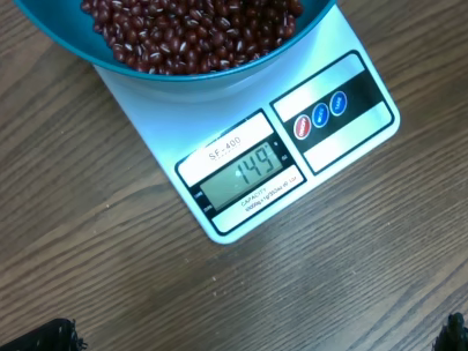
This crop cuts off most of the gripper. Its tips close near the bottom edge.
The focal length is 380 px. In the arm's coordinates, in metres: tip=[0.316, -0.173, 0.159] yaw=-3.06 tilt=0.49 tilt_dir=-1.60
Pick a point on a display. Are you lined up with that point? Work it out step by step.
Display: pixel (257, 165)
Going straight down, the gripper lands at: (246, 263)
Gap right in the image ≈ 0.005 m
Gap up in the image ≈ 0.066 m
Image right, in the arm's axes = (cos(yaw), sin(yaw)) = (cos(-3.06), sin(-3.06)) = (-0.997, -0.082)
Image up, in the arm's axes = (-sin(yaw), cos(yaw)) = (0.082, -0.997)
Move = gap right * image right + gap up * image up = 0.005 * (-0.997, -0.082) + 0.066 * (0.082, -0.997) = (0.000, -0.066) m
New position = tip + move = (0.316, -0.173) + (0.000, -0.066) = (0.316, -0.239) m
Distance to move = sqrt(0.000^2 + (-0.066)^2) = 0.066 m
Lined up (within 0.02 m)? 0.066 >= 0.02, so no
